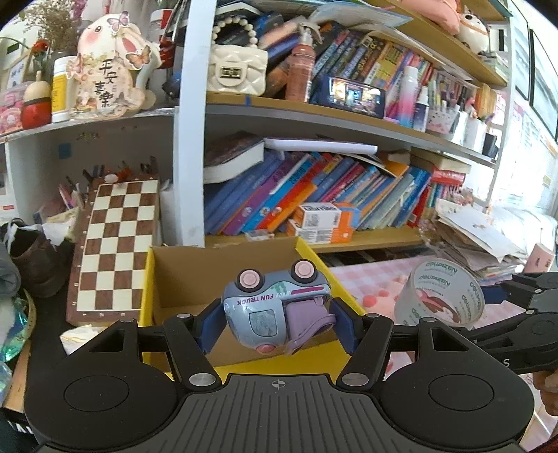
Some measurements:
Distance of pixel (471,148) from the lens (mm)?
The estimated depth of pixel (471,148) from the camera is 559mm.
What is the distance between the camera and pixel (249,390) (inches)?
In camera coordinates, pixel (249,390) has a depth of 2.2in.
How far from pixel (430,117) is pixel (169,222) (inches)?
As the crow flies, pixel (169,222) to pixel (430,117) is 26.4in.
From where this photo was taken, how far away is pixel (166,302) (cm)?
The camera is separated from pixel (166,302) by 38.8cm.
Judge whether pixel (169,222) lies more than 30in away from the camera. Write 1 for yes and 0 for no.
0
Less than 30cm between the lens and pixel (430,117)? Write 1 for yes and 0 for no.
0
